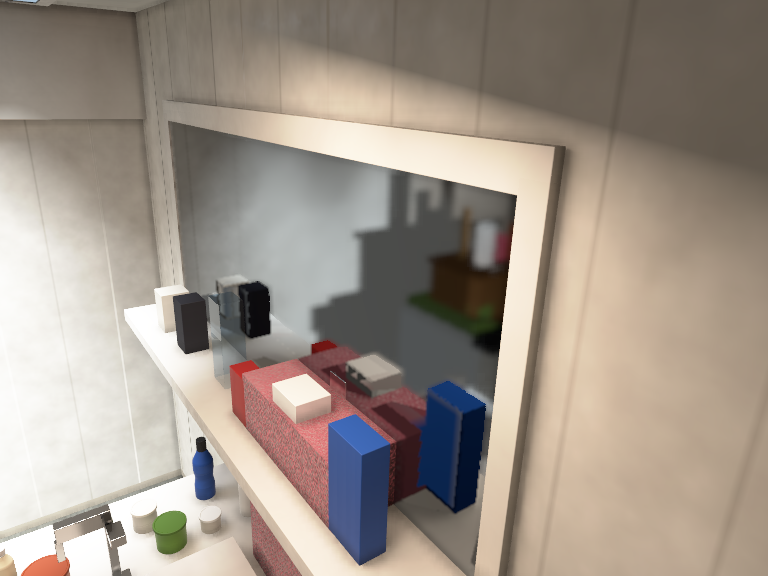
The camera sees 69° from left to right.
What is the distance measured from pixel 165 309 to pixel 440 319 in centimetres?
148.3

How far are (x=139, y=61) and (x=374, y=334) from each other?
203.7 centimetres

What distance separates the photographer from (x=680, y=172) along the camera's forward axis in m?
0.681

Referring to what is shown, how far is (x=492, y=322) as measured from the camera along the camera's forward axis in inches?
38.01

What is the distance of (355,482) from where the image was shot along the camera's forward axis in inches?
44.00

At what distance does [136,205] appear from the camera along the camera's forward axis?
9.195 ft

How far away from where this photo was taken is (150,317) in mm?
2371

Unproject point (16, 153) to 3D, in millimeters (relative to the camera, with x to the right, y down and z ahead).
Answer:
(-1623, -594, 2448)

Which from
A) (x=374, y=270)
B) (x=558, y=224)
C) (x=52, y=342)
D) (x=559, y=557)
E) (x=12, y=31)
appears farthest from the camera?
(x=52, y=342)

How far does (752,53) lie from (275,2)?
1.178 m

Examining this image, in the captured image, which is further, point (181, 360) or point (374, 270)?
point (181, 360)

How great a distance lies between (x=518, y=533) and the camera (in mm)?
1031

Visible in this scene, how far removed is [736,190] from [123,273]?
2.832 meters

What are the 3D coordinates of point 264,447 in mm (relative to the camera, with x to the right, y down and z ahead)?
(-329, 439, 1525)

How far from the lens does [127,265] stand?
2.862 metres

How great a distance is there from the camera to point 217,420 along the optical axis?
1.662 metres

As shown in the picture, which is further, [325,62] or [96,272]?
[96,272]

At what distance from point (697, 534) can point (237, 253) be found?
1.563 meters

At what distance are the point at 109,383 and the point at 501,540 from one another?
101.78 inches

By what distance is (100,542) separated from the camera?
182.0cm

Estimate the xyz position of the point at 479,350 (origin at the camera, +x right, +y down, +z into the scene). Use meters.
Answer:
(0.173, 0.113, 1.005)

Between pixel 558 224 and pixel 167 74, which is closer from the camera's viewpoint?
pixel 558 224

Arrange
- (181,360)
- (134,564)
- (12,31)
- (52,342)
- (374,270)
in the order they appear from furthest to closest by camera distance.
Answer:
(52,342)
(12,31)
(181,360)
(134,564)
(374,270)
